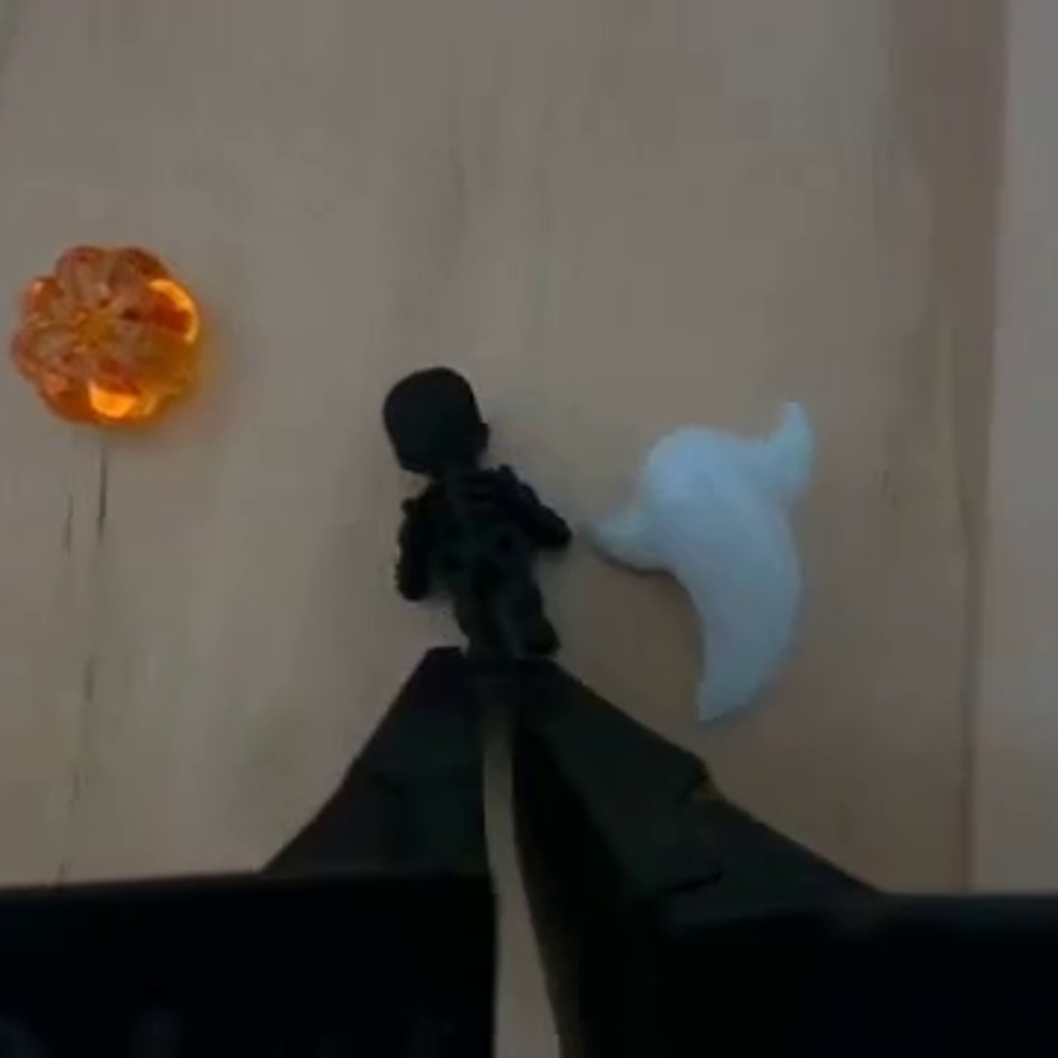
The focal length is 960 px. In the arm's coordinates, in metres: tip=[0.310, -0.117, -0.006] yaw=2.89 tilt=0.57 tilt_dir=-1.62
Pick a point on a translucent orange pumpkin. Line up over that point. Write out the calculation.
Translucent orange pumpkin: pixel (110, 330)
Spot straight below the gripper: (535, 704)
Error right in the picture ≈ -0.051 m
Error up in the picture ≈ 0.046 m
Picture right, in the arm's axes = (cos(yaw), sin(yaw)) = (cos(2.89), sin(2.89)) = (-0.969, 0.249)
Picture up, in the arm's axes = (-sin(yaw), cos(yaw)) = (-0.249, -0.969)
Move = error right · picture right + error up · picture up = -0.051 · (-0.969, 0.249) + 0.046 · (-0.249, -0.969) = (0.038, -0.057) m
New position = tip + move = (0.310, -0.117) + (0.038, -0.057) = (0.348, -0.174) m
Distance to move = √(0.038² + (-0.057)²) = 0.069 m
Already lined up (within 0.02 m)? 0.069 ≥ 0.02, so no
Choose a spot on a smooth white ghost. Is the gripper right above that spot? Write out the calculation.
Smooth white ghost: pixel (721, 551)
Spot straight below the gripper: (535, 704)
Error right in the picture ≈ 0.021 m
Error up in the picture ≈ 0.017 m
Picture right, in the arm's axes = (cos(yaw), sin(yaw)) = (cos(2.89), sin(2.89)) = (-0.969, 0.249)
Picture up, in the arm's axes = (-sin(yaw), cos(yaw)) = (-0.249, -0.969)
Move = error right · picture right + error up · picture up = 0.021 · (-0.969, 0.249) + 0.017 · (-0.249, -0.969) = (-0.025, -0.011) m
New position = tip + move = (0.310, -0.117) + (-0.025, -0.011) = (0.285, -0.128) m
Distance to move = √((-0.025)² + (-0.011)²) = 0.027 m
Lined up (within 0.02 m)? 0.027 ≥ 0.02, so no
